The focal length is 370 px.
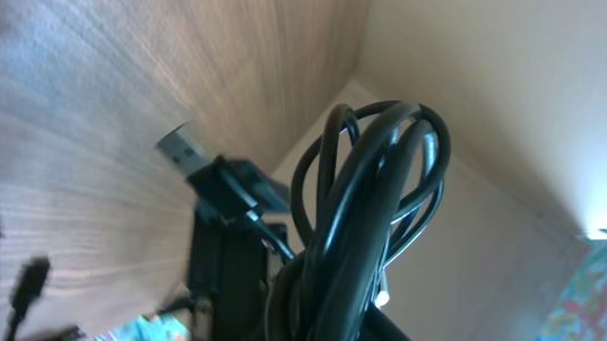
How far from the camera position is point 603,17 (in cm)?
41.0

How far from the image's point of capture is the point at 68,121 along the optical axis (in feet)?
0.897

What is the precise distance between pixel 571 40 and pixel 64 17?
0.564m

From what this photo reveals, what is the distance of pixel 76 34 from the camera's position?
23.0cm

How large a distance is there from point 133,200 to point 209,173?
0.268 m

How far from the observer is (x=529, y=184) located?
87.3 cm

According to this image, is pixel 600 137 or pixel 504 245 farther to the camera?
pixel 504 245

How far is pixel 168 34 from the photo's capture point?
29.7 centimetres

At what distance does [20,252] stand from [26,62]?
7.79 inches

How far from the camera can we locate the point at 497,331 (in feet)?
2.995

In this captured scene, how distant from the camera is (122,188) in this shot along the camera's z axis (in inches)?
15.70

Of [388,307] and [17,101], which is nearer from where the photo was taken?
[17,101]

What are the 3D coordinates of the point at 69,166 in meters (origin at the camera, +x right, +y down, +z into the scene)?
(-0.191, -0.003, 0.307)

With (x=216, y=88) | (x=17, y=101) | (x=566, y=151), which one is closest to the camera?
(x=17, y=101)

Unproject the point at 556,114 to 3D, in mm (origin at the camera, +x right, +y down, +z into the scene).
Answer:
(438, -97, 607)

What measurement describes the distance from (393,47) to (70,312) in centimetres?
72.4

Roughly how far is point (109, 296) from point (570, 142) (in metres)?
0.833

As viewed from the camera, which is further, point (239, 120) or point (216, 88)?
point (239, 120)

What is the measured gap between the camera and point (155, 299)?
2.764 feet

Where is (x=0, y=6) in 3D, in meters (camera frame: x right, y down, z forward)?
(-0.150, -0.082, 0.185)

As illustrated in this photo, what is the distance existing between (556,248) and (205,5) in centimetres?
103.4

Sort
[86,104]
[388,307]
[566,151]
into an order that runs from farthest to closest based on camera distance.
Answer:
[388,307] > [566,151] > [86,104]

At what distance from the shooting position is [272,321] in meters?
0.068
